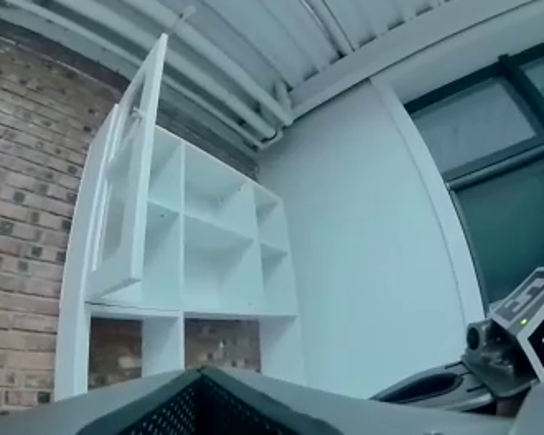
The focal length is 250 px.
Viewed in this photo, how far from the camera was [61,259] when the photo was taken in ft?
2.080

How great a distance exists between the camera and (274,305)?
4.015 feet

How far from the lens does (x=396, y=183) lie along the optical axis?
1.429 metres

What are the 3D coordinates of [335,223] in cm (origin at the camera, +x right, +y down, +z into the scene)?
(38.8, 3.2, 156.1)

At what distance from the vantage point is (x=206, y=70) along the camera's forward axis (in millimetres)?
1364

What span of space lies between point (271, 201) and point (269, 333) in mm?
717

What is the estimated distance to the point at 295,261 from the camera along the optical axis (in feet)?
5.317

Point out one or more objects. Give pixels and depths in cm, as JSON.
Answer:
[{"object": "door", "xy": [142, 178], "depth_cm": 34.4}]

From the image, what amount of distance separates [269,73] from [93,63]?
1.225m

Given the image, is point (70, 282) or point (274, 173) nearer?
point (70, 282)

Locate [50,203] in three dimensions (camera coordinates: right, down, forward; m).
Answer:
(-0.768, -0.070, 0.656)

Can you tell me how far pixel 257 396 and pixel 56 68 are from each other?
146.8cm

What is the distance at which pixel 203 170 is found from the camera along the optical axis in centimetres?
109.8

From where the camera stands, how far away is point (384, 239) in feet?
4.512

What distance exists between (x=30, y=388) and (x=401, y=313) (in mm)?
1572

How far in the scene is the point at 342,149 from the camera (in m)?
1.692

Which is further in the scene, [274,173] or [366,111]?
[274,173]
